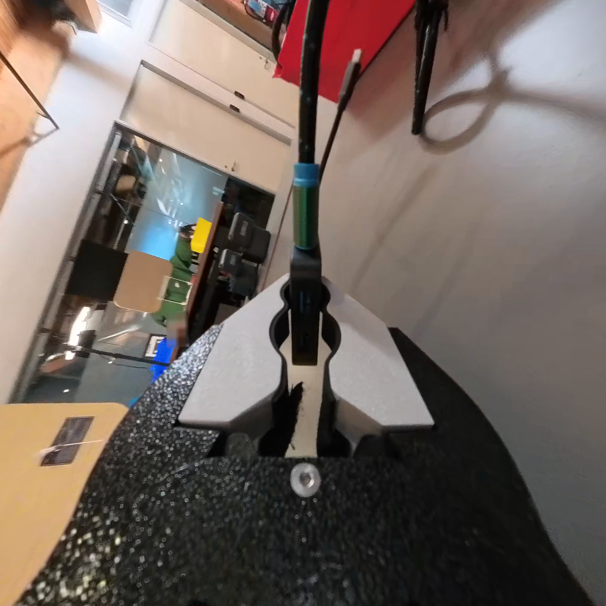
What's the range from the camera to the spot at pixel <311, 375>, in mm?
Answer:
Approx. 230mm.
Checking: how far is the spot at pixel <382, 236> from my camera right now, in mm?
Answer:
Approx. 193mm.
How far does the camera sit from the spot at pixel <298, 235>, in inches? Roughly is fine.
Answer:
Approx. 4in.
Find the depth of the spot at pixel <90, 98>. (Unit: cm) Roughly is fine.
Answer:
Approx. 321cm.
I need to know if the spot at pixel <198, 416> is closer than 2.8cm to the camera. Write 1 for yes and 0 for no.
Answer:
0
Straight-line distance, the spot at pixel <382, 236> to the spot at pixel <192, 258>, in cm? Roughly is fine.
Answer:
Approx. 235cm.
